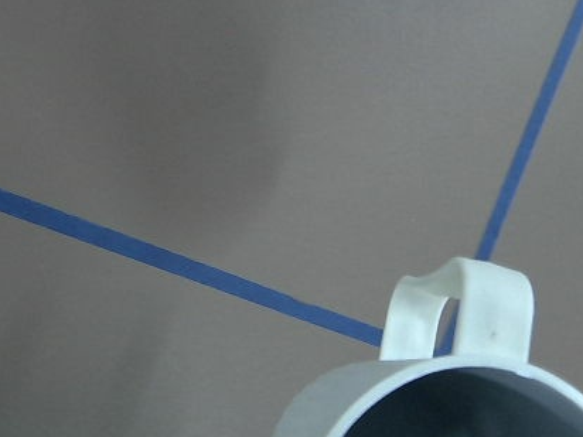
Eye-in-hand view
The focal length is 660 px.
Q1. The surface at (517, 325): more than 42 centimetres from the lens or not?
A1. no

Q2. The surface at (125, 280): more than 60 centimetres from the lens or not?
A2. no

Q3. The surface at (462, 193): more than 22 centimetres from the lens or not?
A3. yes

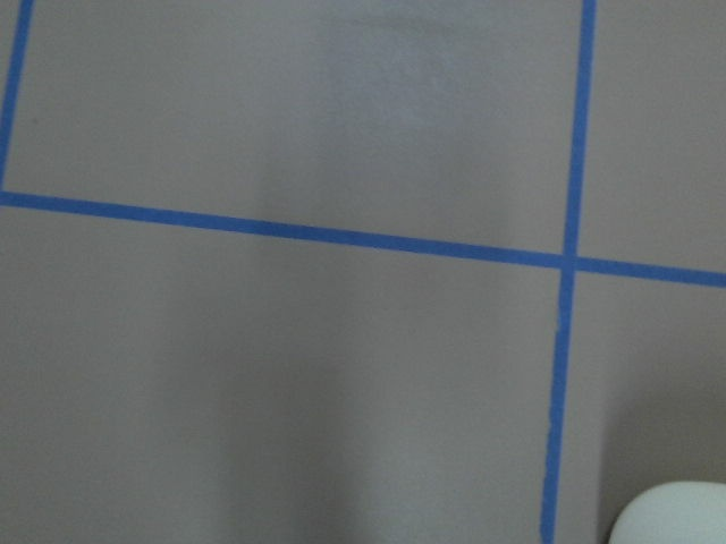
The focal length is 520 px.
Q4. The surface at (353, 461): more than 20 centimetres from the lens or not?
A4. yes

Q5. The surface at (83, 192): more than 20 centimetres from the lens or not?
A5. yes

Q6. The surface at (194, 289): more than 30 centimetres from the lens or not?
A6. yes

